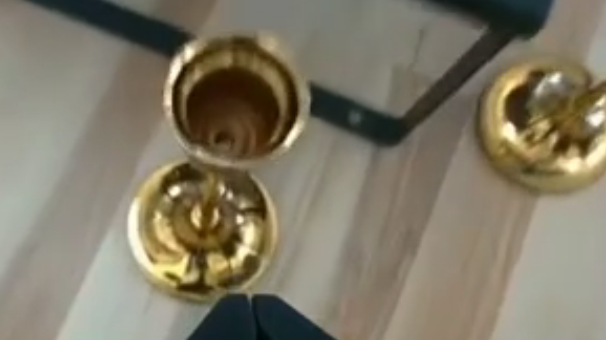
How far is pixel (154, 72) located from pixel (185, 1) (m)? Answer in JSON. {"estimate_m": 0.041}
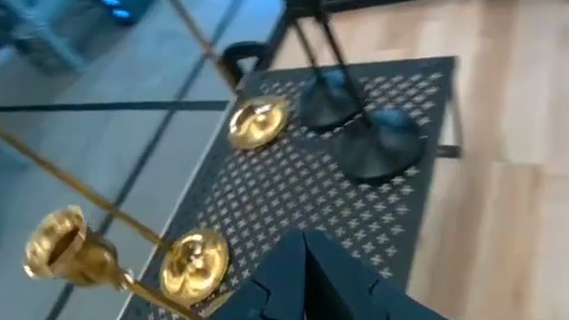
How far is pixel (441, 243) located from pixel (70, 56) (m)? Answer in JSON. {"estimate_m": 3.678}
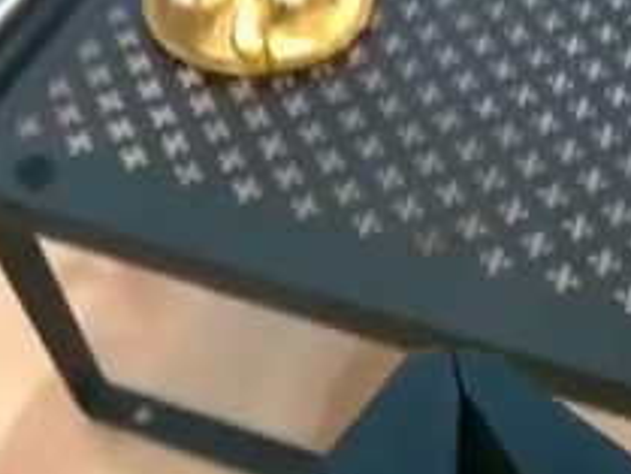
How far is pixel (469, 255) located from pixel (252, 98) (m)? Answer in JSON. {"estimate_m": 0.076}
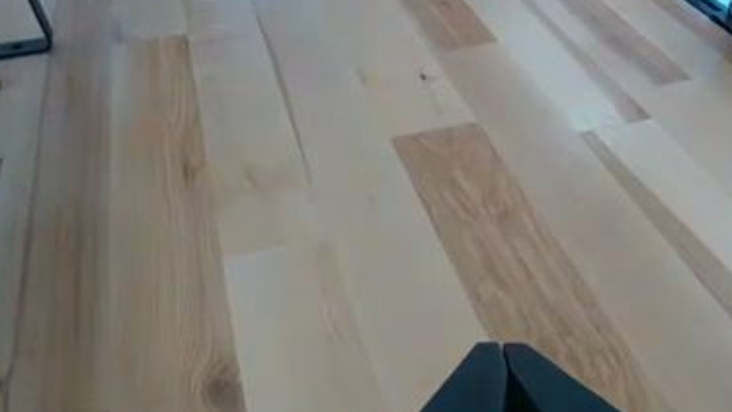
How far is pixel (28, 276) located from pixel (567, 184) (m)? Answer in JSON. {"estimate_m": 0.234}
